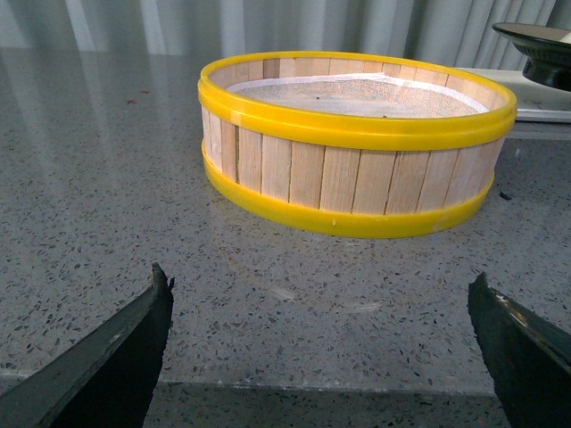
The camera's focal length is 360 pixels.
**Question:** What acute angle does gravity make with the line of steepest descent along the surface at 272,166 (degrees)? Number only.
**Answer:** 1

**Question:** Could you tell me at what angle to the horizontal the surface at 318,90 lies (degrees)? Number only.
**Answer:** 29

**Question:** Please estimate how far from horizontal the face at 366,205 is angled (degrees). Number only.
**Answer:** 88

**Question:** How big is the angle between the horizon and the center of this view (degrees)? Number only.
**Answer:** 32

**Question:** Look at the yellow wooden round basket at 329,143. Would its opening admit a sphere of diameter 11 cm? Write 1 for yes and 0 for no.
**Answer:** 1

